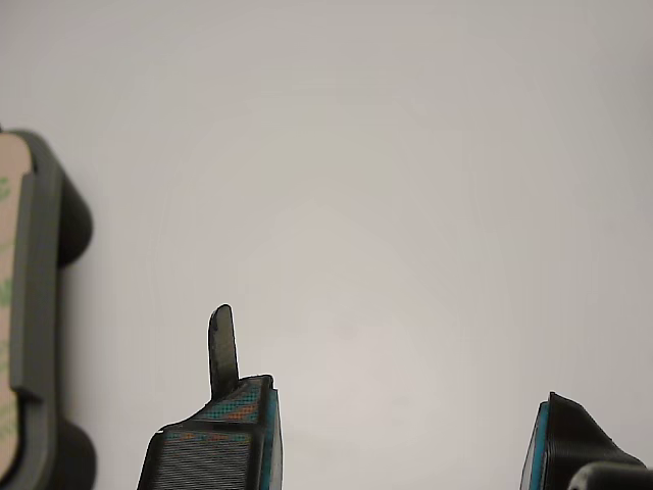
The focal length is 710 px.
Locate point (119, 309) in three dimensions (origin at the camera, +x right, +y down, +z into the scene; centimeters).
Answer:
(-9.3, 2.1, 28.7)

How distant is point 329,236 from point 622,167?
0.135 meters

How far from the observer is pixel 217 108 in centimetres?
32.1

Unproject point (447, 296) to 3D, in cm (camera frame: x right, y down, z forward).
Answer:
(4.2, 1.4, 27.1)

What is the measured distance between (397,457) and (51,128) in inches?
9.29

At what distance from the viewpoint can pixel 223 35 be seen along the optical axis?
1.117ft

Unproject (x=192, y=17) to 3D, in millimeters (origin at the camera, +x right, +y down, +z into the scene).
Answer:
(-78, -131, 349)

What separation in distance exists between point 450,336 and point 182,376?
0.350 ft

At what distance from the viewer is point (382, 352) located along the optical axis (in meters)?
0.263

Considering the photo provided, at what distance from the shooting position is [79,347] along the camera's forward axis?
28.2cm

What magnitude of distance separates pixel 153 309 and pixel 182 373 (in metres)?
0.031

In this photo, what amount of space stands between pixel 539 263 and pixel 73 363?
7.83 inches

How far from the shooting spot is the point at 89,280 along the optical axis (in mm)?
295

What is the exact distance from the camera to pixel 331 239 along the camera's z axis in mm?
285

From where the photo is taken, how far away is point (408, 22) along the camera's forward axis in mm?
333

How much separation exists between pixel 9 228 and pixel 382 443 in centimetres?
17.0

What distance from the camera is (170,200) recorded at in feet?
1.000

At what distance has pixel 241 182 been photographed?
30.3 cm
